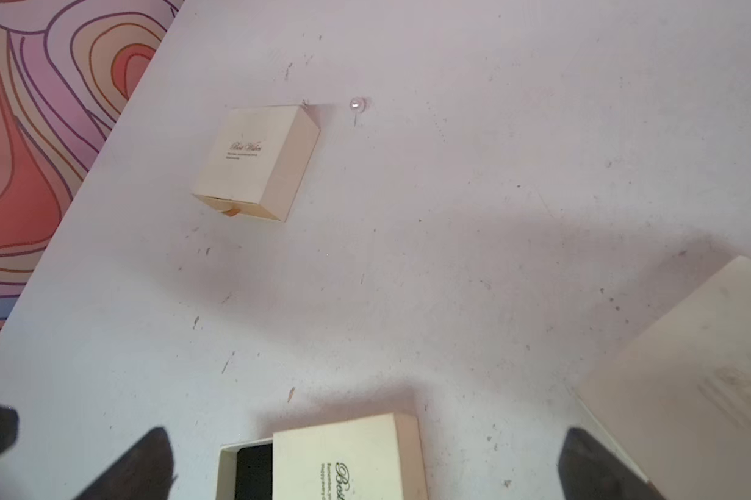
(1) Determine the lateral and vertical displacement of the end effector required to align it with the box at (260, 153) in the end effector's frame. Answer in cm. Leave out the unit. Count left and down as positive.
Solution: (+9.5, +2.7)
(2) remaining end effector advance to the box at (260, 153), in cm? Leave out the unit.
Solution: 28.6
